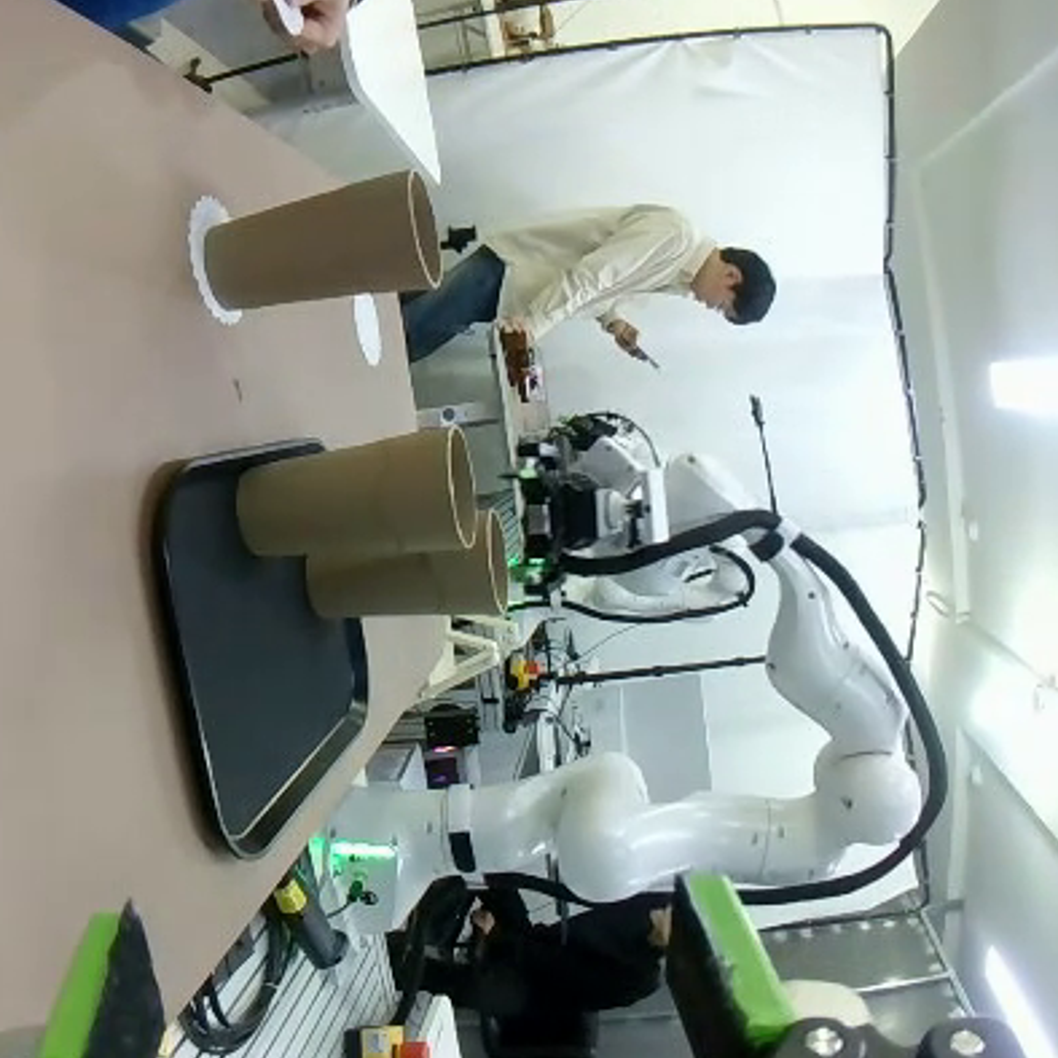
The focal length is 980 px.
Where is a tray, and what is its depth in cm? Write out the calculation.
Location: (259, 653)
Opposite edges: (226, 456), (299, 806)
Apparent size = √((299 - 226)² + (806 - 456)²) = 358 px
Real size ≈ 26.2 cm
Depth = focal length · real size / apparent size = 980 · 26.2 / 358 = 71.7 cm
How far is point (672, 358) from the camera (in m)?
3.274
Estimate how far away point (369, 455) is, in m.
0.649
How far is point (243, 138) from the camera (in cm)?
75.2
